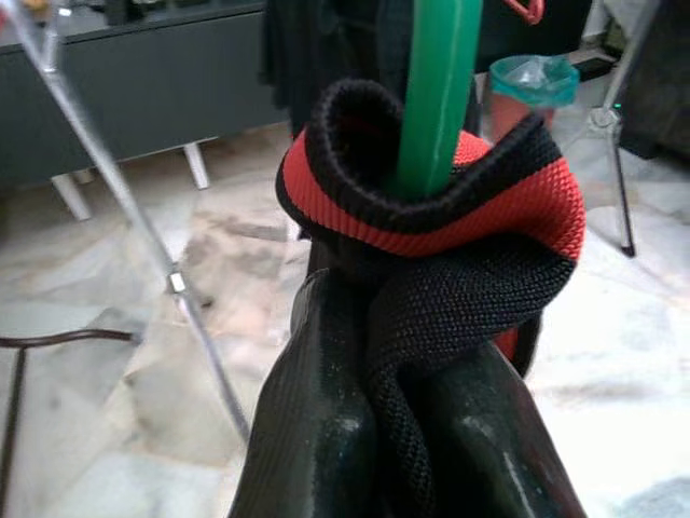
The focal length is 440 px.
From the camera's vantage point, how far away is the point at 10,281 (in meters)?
1.198

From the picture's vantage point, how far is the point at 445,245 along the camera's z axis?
2.37 inches

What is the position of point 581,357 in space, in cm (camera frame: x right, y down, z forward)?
(50.5, 21.9, 94.6)

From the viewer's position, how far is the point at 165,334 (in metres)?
1.033

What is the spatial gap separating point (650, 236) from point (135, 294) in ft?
4.607

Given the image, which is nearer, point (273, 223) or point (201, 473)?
point (201, 473)

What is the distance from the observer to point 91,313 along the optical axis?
1092 mm

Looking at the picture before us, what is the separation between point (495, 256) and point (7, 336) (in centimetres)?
132.3

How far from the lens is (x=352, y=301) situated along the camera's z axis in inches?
2.77

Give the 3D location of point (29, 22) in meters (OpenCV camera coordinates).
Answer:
(-0.345, -0.253, 0.467)

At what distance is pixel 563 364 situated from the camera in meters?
0.938

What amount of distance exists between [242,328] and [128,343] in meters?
0.266

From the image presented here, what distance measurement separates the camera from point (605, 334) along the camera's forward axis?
984 millimetres

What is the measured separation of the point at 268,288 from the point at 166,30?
0.692 meters

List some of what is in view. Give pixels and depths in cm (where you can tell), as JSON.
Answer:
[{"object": "black garment", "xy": [452, 281], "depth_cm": 5.9}, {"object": "green hanger", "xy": [436, 98]}]

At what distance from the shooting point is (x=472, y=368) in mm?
59

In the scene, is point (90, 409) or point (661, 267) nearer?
point (90, 409)

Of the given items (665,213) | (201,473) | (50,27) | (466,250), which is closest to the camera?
(466,250)
